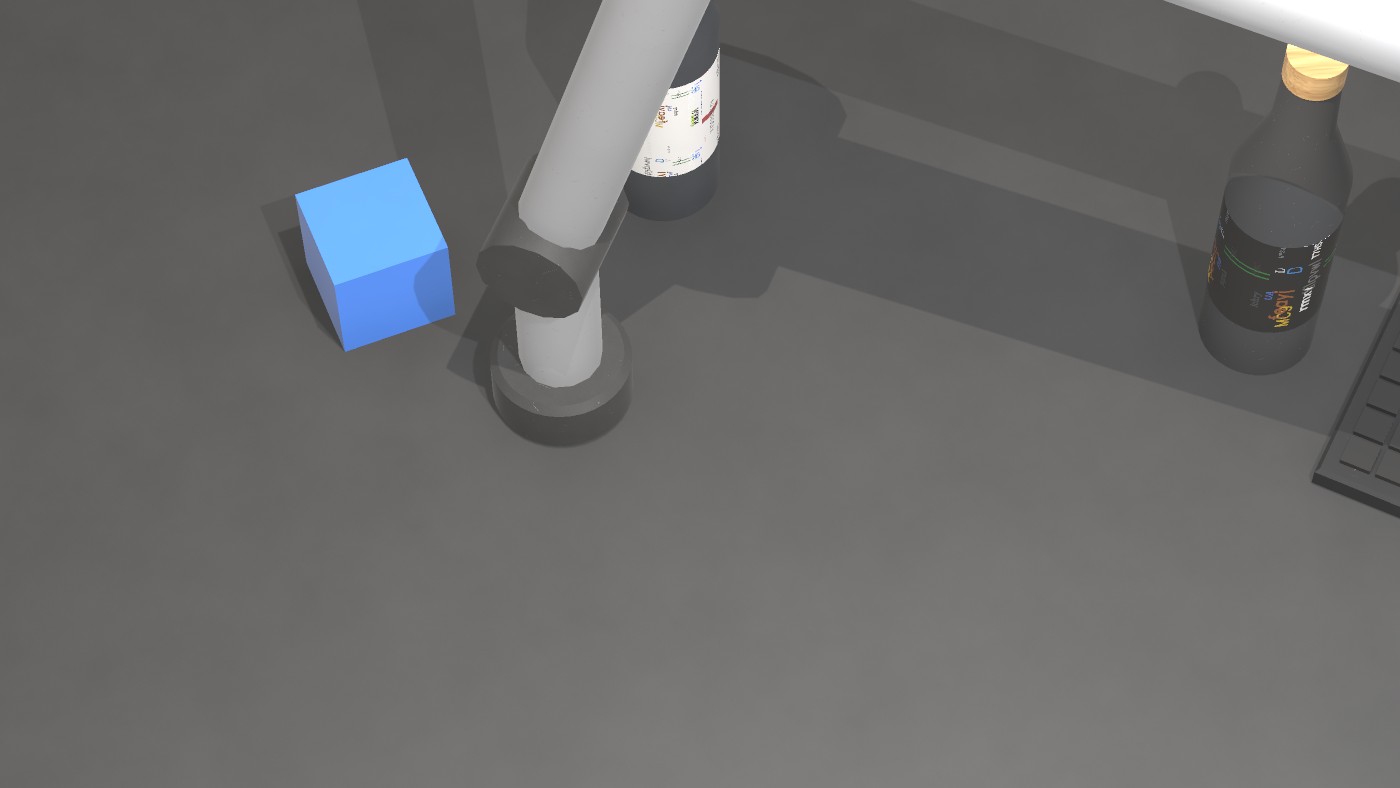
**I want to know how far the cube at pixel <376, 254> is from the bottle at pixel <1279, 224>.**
Approx. 0.45 m.

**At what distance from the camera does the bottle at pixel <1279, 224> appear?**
Approx. 1.73 m.

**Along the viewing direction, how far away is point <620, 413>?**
Approx. 1.82 m.

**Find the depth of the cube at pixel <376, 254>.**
Approx. 1.81 m.

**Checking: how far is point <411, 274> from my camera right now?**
Approx. 1.82 m.

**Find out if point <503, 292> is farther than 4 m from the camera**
No.

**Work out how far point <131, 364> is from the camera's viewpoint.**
Approx. 1.85 m.

